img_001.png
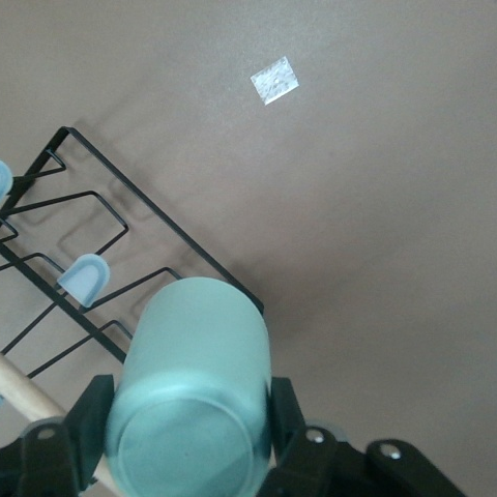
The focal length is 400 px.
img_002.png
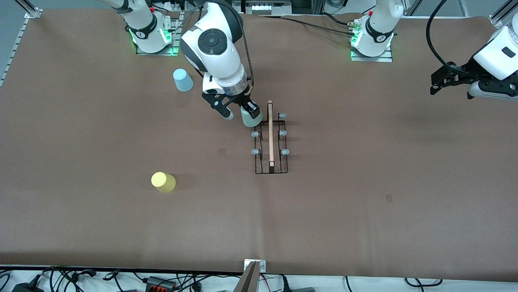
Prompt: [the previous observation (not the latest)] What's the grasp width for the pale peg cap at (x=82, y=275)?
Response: ~2.4cm.

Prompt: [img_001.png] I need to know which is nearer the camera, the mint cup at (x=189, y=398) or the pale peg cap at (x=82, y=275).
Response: The mint cup.

